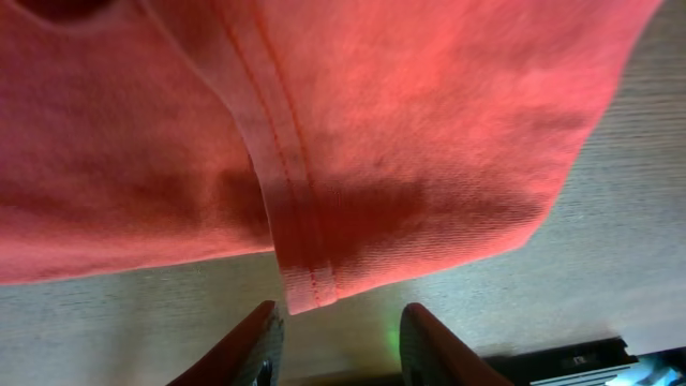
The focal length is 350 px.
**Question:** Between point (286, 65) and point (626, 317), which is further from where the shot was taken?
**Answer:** Point (626, 317)

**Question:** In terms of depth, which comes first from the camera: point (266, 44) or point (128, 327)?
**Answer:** Point (266, 44)

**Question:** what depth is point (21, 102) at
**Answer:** 3.2 inches

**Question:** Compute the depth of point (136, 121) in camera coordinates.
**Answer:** 3.5 inches

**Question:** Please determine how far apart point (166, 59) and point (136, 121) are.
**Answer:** 0.8 inches

